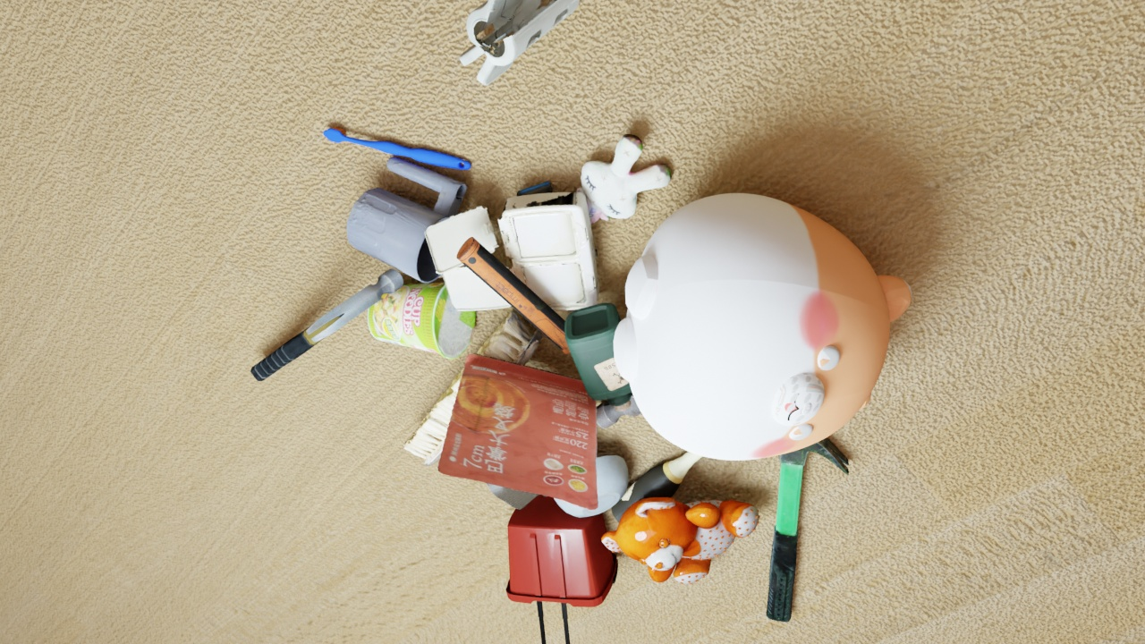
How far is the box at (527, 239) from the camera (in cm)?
93.9
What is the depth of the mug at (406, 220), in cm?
96.2
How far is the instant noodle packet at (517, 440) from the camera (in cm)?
88.6
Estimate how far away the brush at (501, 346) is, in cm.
106.0
